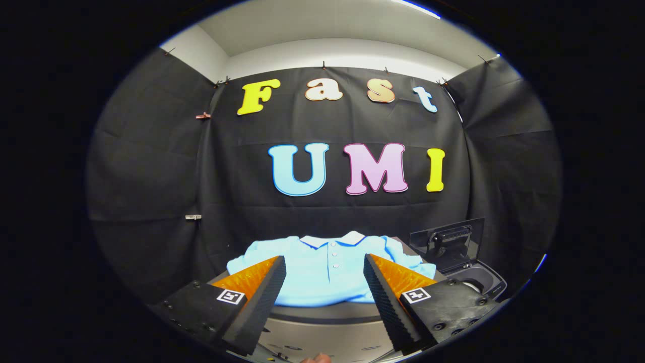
The surface at x=384, y=191 and the surface at x=265, y=204 are 65 centimeters apart.
Relative to the camera, the surface at x=265, y=226 sits at a depth of 84 centimeters.
From where the picture was taken, the surface at x=384, y=191 is about 85 centimeters away.
